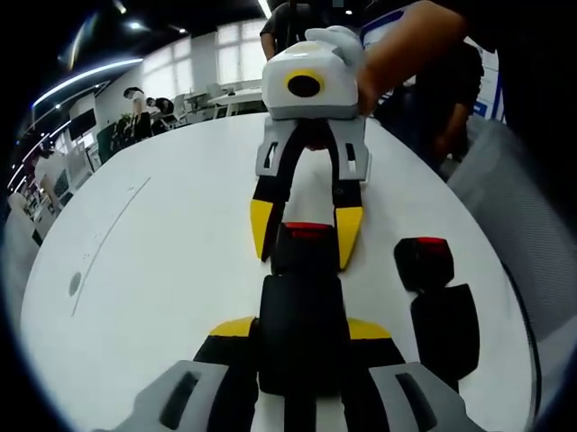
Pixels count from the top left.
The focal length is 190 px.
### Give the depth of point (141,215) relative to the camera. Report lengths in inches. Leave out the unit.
8.3

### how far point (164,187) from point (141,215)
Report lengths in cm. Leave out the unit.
6.9

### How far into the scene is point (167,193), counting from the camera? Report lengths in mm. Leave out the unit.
244

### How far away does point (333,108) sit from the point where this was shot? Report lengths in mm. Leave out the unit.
129

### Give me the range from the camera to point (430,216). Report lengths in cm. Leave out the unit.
20.8

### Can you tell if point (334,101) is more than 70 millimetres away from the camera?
Yes.

